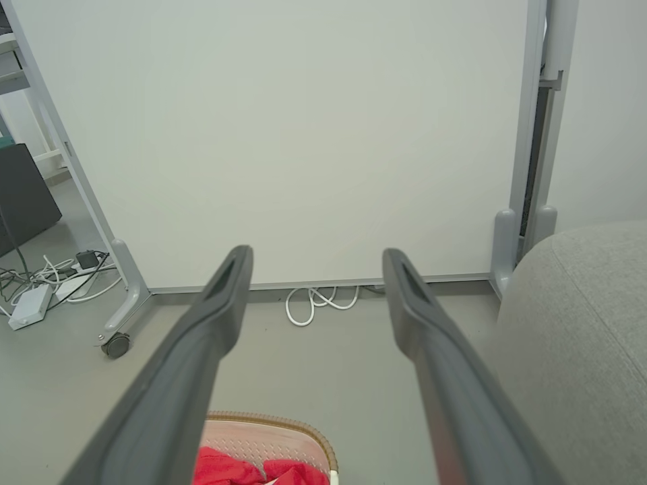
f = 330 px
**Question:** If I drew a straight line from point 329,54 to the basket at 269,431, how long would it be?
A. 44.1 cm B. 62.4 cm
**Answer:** B

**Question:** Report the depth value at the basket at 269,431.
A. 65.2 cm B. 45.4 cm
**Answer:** B

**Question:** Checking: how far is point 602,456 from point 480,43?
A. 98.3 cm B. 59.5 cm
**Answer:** B

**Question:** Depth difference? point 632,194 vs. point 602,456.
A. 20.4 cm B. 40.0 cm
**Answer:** B

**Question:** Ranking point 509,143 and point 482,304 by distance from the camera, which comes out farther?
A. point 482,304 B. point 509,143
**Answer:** A

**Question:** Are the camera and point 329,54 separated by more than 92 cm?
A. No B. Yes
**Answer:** A

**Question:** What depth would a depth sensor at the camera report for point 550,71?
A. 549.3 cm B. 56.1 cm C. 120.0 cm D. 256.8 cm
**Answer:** B

